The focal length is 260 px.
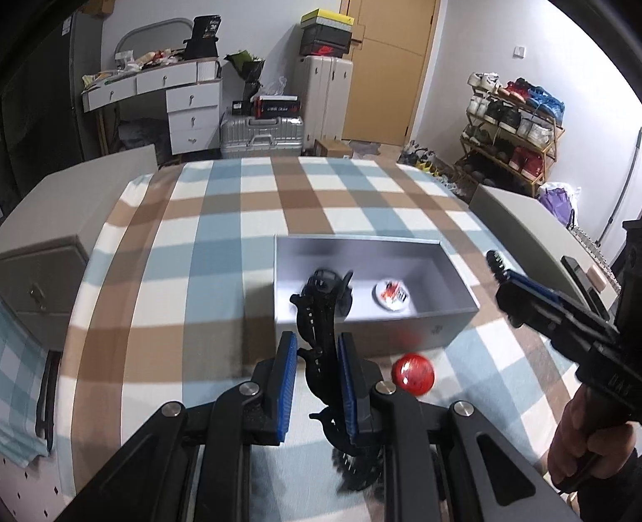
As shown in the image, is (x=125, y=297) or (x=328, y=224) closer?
(x=125, y=297)

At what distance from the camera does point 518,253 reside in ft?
1.36

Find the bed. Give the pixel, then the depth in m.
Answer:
(217, 226), 0.335 m

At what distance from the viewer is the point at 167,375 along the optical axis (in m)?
0.18

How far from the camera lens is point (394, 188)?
0.50 metres

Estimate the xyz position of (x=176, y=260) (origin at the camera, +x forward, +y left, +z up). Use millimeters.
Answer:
(278, 176, 2)

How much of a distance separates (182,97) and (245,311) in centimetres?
157.3

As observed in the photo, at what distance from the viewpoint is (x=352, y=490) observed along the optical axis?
5.19 inches

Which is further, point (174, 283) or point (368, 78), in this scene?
point (368, 78)

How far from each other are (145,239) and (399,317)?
334mm

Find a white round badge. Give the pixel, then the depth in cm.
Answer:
(392, 295), 27.4 cm

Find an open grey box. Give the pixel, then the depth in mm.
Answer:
[441, 322], 199 mm

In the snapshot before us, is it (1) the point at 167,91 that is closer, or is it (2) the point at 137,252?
(2) the point at 137,252

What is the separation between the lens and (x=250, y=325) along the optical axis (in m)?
0.23

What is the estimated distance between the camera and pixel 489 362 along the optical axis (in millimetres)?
227

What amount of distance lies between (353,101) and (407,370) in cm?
228.0

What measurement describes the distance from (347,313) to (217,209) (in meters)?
0.25

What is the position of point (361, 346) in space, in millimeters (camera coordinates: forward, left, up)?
(204, -34, -71)

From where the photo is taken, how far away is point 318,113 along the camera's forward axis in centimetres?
145.6

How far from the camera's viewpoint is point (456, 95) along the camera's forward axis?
1623 millimetres
